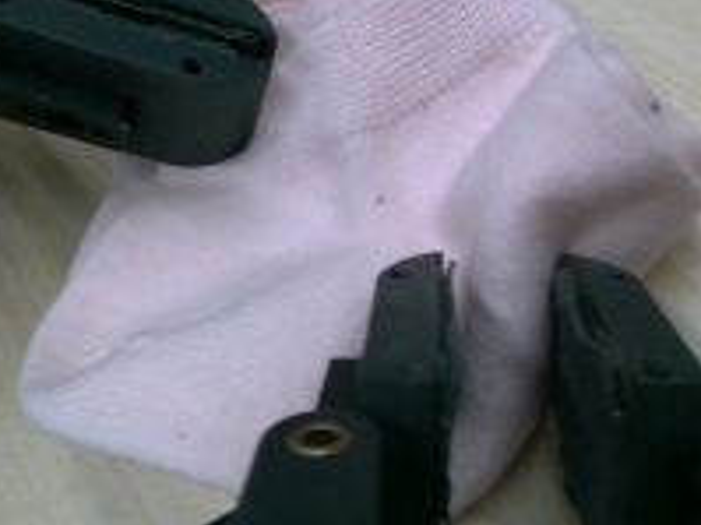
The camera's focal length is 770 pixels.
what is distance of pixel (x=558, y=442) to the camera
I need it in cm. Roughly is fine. approx. 9 cm
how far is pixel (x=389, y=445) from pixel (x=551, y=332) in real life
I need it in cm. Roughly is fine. approx. 3 cm
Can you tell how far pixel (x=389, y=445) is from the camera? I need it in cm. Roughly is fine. approx. 7 cm
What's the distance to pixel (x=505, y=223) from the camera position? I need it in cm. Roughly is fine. approx. 9 cm
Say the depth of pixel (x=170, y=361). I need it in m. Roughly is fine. approx. 0.10 m
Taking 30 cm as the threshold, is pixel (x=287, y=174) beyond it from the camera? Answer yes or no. no
